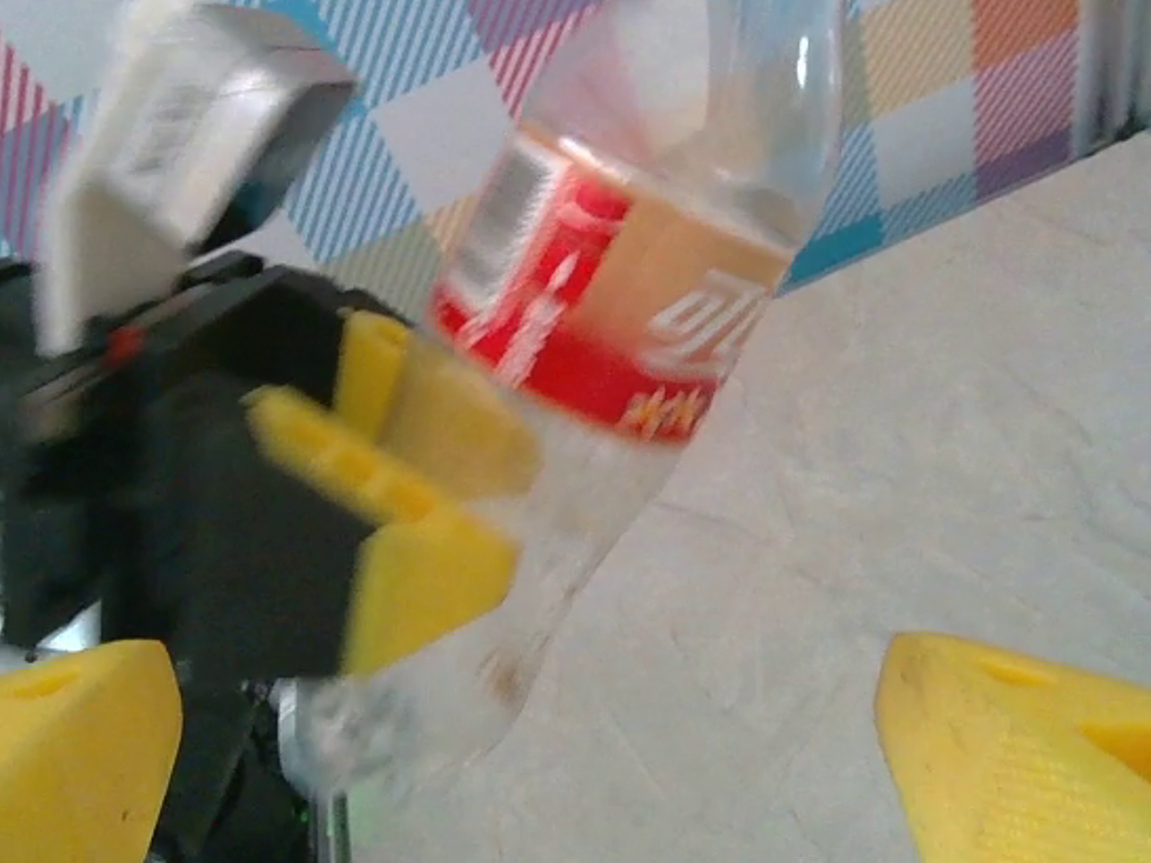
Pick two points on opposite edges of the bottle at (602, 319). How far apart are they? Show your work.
True size ≈ 5.9 cm
Endpoints: (456, 247), (722, 378)
Size in pixels = sqrt((722 - 456)^2 + (378 - 247)^2) = 297 px
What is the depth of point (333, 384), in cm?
21.5
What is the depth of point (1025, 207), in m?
0.618
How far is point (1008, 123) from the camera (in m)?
0.676
